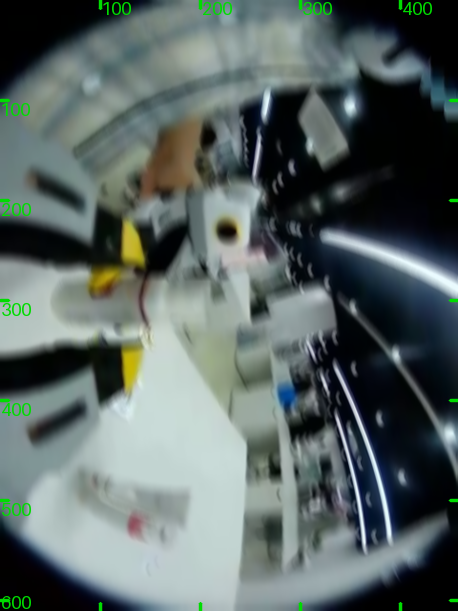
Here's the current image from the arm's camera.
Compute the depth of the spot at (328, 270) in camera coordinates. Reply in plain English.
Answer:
It's roughly 4.59 m from the lens.
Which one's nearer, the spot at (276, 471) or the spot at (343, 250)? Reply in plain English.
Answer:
The spot at (276, 471) is closest.
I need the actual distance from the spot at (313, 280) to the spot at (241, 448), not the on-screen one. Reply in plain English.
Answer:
~5.41 m
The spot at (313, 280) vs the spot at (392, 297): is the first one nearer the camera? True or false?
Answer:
false
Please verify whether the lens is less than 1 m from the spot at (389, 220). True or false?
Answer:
false
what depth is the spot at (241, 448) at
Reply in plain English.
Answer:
That's 0.82 m.
